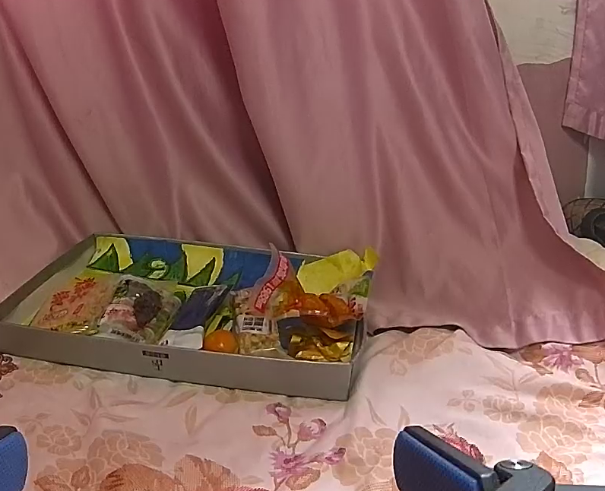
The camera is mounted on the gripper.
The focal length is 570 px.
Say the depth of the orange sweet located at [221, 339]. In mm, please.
503 millimetres
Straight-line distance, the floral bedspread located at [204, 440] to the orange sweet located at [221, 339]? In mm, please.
107 millimetres
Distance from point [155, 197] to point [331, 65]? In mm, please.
277 millimetres
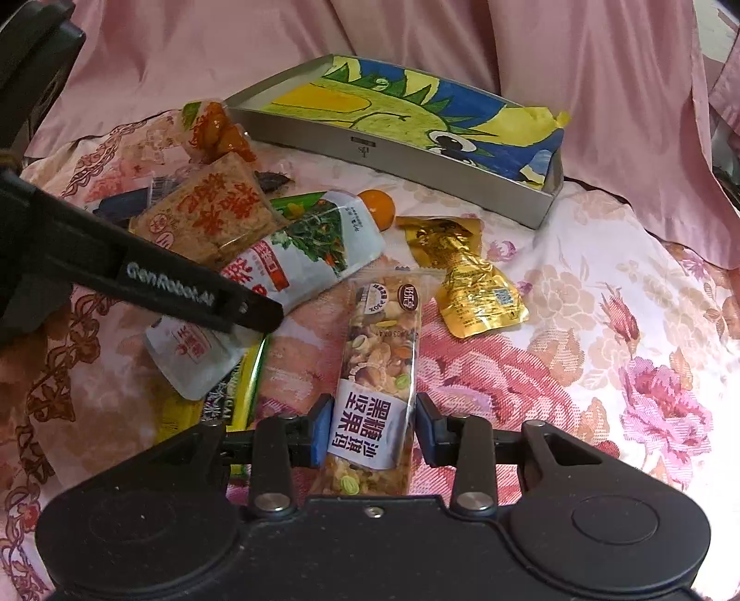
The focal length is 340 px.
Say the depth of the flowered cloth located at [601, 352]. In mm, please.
203 millimetres
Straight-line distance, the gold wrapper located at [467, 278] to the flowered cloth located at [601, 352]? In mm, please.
111 millimetres
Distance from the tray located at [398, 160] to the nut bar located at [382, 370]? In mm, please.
211 millimetres
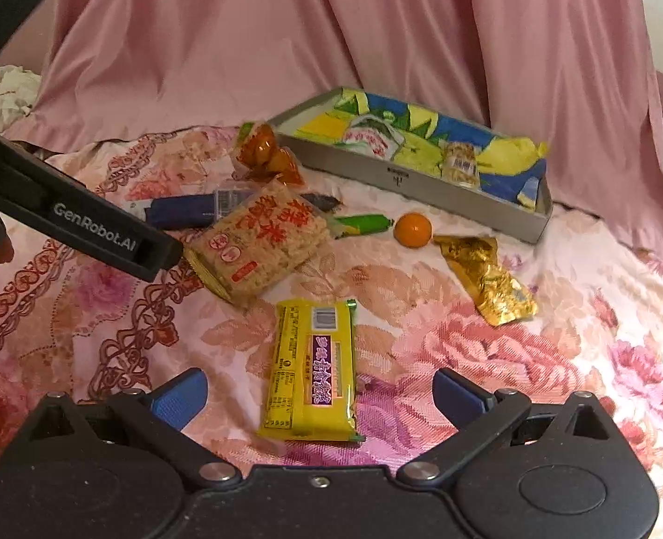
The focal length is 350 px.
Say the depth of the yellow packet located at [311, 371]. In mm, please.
205 millimetres
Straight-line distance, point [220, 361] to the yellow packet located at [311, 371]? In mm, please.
61 millimetres
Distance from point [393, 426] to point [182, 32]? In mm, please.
661 millimetres
